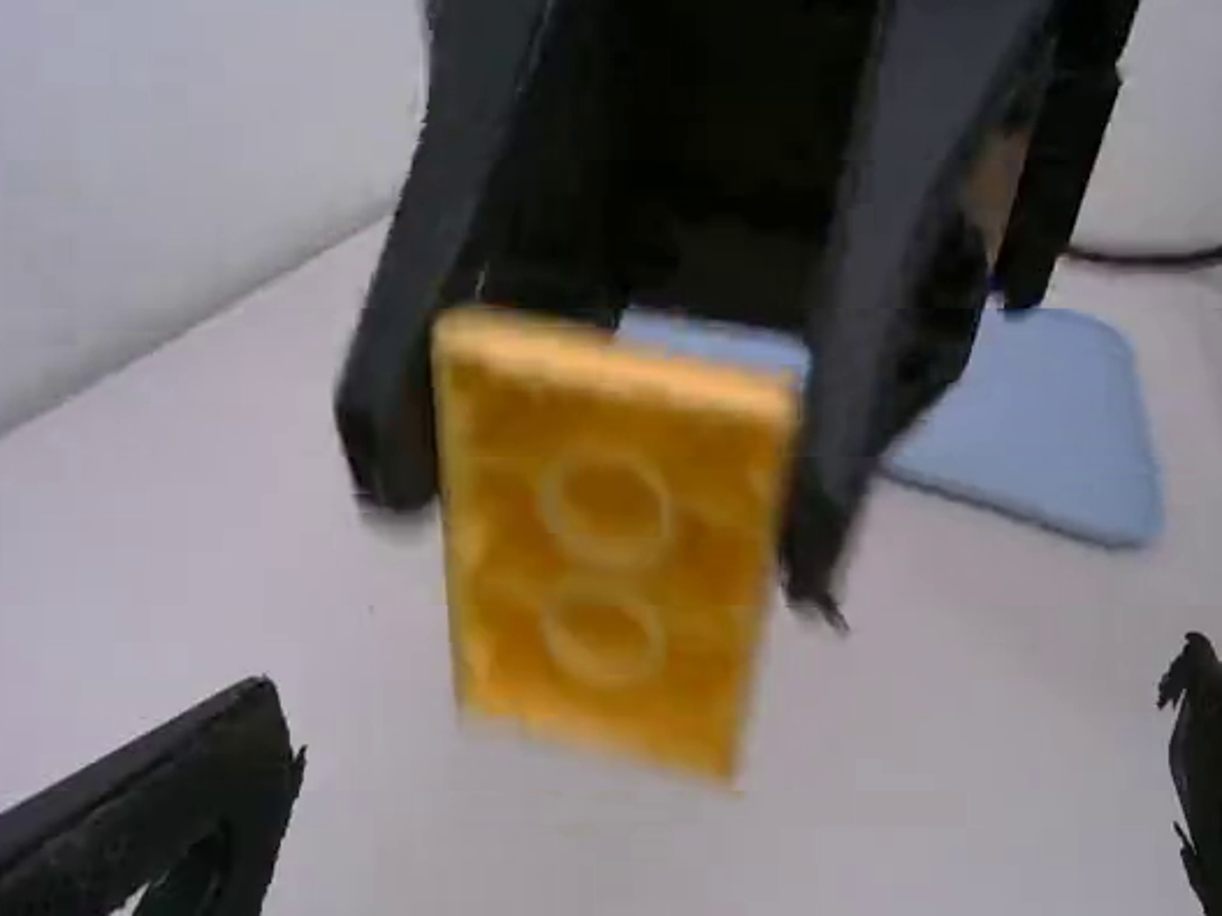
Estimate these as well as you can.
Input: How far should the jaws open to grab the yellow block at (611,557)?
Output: around 0.029 meters
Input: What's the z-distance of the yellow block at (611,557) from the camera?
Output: around 0.076 meters
